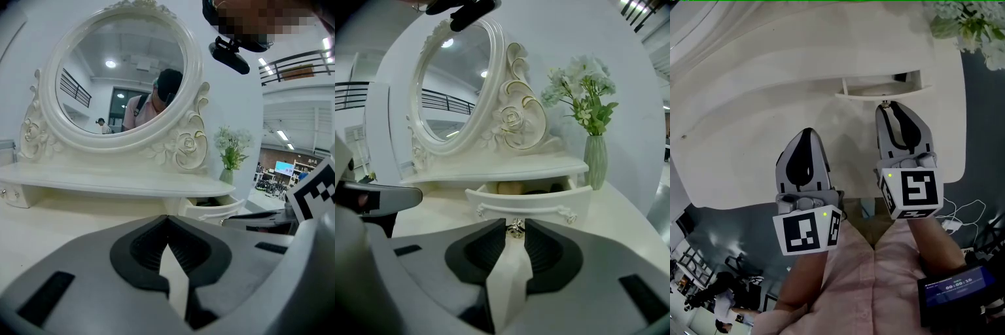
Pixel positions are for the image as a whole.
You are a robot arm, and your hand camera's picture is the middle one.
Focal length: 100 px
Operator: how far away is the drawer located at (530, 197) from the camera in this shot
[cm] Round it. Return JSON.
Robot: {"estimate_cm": 10}
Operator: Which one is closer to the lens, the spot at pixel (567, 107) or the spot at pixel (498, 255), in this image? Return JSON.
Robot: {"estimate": "spot at pixel (498, 255)"}
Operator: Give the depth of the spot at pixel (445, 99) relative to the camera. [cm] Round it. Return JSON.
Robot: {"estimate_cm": 332}
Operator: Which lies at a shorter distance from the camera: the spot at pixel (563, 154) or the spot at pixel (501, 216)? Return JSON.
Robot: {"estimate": "spot at pixel (501, 216)"}
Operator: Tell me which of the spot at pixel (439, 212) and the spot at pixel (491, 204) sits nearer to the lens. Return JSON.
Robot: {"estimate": "spot at pixel (491, 204)"}
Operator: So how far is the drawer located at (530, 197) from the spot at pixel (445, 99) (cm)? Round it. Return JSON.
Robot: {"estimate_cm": 489}
